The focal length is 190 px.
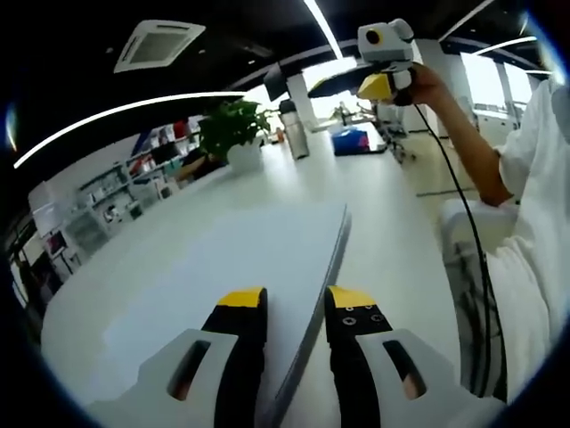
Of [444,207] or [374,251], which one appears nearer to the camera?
[374,251]

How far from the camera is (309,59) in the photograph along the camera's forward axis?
409.5 cm

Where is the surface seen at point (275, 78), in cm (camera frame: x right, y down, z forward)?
(-20.7, -149.2, 176.6)

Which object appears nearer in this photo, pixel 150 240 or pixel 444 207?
pixel 444 207

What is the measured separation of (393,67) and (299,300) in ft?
0.957

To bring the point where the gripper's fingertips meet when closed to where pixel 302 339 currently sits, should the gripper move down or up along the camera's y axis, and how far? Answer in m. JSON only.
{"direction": "down", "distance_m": 0.032}

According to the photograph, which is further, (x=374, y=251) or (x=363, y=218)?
(x=363, y=218)

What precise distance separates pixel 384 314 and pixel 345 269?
0.061 metres

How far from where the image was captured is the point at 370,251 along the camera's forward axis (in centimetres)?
17.4

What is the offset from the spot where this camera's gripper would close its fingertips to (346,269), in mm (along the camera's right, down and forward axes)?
(52, 5, 39)

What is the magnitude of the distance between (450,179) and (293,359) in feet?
8.667

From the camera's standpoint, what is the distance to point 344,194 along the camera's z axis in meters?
0.309

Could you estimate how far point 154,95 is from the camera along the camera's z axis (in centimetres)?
276.9

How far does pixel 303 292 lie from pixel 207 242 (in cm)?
17.4

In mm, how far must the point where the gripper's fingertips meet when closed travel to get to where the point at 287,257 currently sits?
60

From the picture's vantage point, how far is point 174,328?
0.114 metres

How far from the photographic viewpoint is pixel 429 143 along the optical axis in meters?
3.377

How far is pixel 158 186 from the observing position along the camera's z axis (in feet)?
7.687

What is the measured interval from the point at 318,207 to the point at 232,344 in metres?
0.223

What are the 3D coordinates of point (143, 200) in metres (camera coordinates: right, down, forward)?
(-2.244, -0.135, 2.159)

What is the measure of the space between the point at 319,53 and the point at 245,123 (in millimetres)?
5191

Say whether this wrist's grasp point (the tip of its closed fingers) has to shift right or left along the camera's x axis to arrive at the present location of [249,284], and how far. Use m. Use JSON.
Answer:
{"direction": "left", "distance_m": 0.037}

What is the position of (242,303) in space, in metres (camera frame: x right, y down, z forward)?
(-0.027, 0.049, 0.087)

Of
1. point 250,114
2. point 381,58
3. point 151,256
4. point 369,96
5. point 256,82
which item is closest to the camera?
point 369,96

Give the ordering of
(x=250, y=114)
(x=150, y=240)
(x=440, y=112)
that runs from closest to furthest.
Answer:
1. (x=440, y=112)
2. (x=150, y=240)
3. (x=250, y=114)

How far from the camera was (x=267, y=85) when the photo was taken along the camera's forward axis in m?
1.998

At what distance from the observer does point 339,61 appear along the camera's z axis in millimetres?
3967
